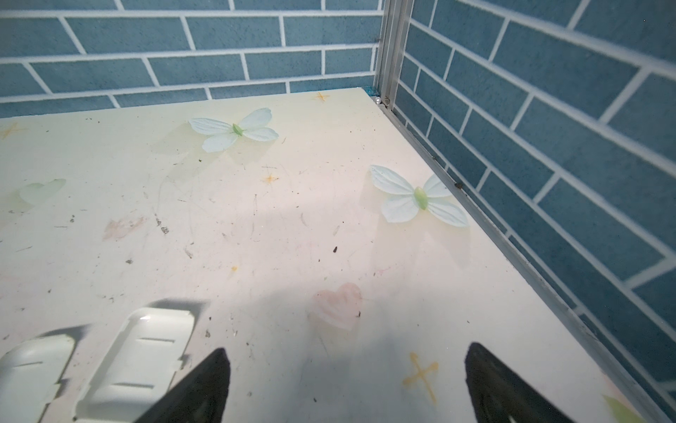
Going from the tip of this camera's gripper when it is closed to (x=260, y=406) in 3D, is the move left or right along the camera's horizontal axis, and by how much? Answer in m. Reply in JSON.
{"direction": "left", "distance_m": 0.047}

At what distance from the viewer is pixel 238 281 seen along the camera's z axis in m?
0.182

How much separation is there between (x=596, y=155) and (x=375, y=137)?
8.40 inches

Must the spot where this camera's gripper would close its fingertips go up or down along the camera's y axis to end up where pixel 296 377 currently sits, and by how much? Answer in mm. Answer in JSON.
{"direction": "down", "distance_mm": 39}

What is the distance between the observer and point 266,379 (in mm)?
144

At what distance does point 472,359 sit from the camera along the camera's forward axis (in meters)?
0.087

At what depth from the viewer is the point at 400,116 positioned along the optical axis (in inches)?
17.81

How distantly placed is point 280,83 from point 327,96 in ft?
0.288

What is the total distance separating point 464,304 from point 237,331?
0.544 feet

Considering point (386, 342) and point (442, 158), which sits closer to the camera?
point (386, 342)

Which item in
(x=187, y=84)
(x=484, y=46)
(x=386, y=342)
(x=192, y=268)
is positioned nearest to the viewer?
(x=386, y=342)

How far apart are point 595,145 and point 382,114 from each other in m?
0.242

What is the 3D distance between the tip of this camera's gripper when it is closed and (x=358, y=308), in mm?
82

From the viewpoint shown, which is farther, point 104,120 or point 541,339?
point 104,120

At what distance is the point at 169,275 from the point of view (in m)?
0.181

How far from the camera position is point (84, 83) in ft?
1.058

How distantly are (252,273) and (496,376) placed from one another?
0.539 ft

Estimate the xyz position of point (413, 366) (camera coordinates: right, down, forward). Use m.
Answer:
(0.045, 0.087, 0.155)

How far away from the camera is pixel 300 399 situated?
0.140 m

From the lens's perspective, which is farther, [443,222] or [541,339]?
[443,222]

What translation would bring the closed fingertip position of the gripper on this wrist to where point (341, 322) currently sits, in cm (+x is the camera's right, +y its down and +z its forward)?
(-0.1, 1.6, 7.4)

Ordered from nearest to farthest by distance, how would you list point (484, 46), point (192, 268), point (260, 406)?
point (260, 406) < point (192, 268) < point (484, 46)

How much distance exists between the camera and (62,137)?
27.7 centimetres

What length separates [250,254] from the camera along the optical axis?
7.76 inches

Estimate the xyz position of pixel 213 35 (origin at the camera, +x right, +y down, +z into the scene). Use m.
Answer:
(-0.182, -0.242, 0.331)

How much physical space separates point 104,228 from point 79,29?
0.261 meters

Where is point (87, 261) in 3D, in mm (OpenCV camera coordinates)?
(-199, 28, 184)
